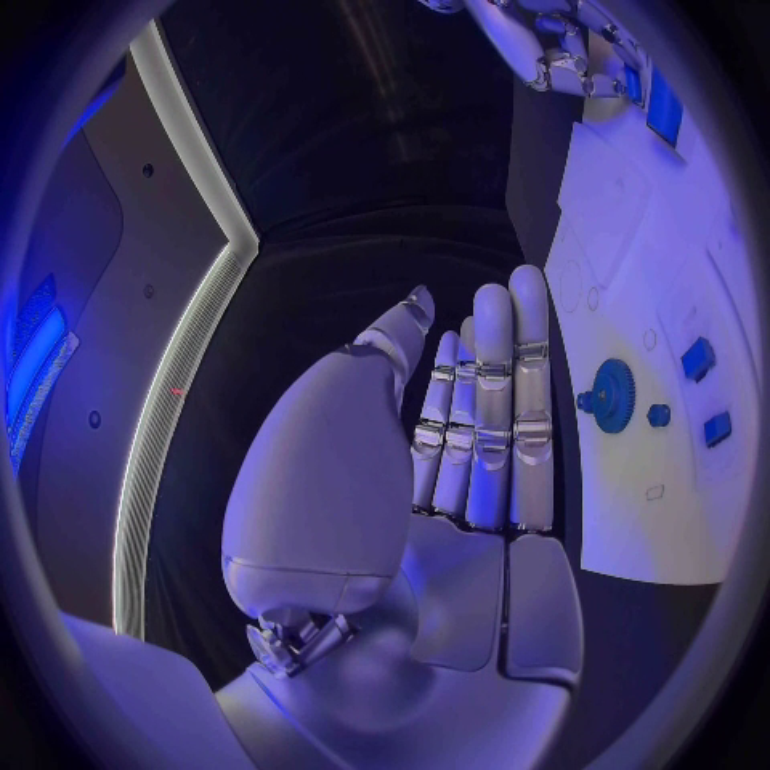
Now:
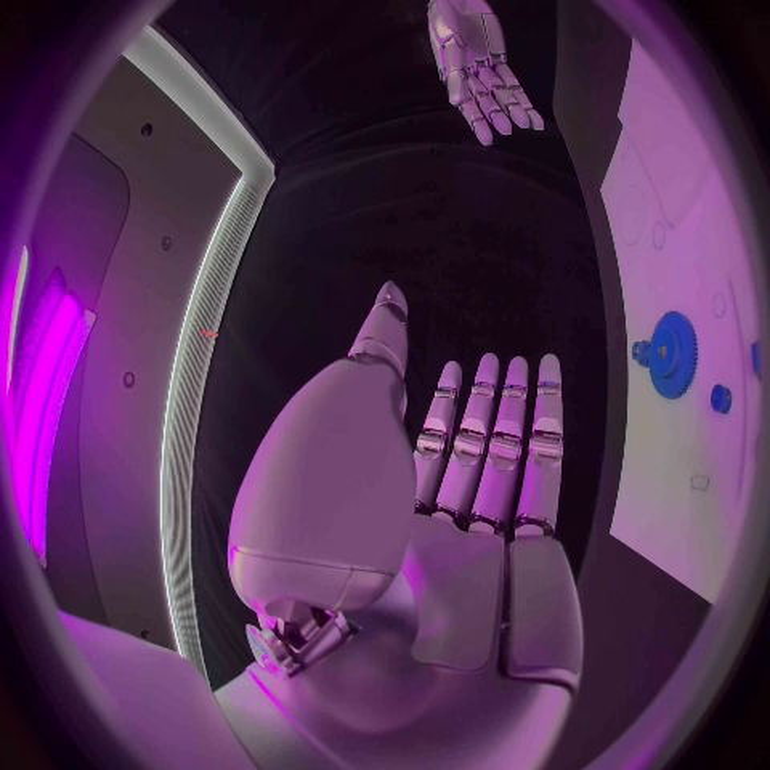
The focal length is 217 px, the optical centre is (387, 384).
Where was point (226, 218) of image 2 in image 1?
[208, 282]
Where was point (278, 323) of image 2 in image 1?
[249, 394]
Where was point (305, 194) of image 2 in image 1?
[284, 273]
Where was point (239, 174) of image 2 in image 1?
[226, 241]
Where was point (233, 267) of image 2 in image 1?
[209, 331]
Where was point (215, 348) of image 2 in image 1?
[183, 410]
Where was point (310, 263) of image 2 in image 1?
[284, 340]
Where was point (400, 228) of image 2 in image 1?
[369, 313]
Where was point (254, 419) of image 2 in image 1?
[218, 488]
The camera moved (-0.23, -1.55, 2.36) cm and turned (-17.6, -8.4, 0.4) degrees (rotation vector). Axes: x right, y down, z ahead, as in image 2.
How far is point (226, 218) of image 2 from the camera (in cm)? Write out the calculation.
In image 1: (208, 282)
Lens distortion: too large to triangulate
Estimated depth ≈ 112.9 cm
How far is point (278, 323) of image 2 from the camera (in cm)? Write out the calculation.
In image 1: (249, 394)
Lens distortion: too large to triangulate
Estimated depth ≈ 87.0 cm
